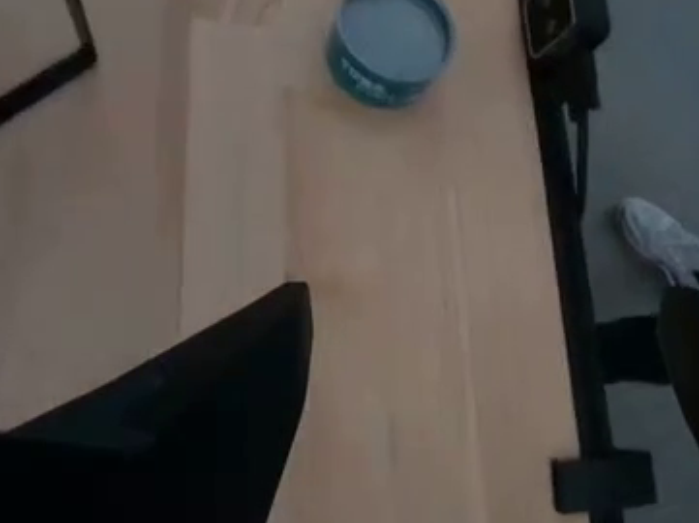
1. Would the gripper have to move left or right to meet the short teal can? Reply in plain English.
That's left.
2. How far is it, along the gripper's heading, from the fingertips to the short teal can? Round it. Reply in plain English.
Roughly 24 centimeters ahead of the tips.
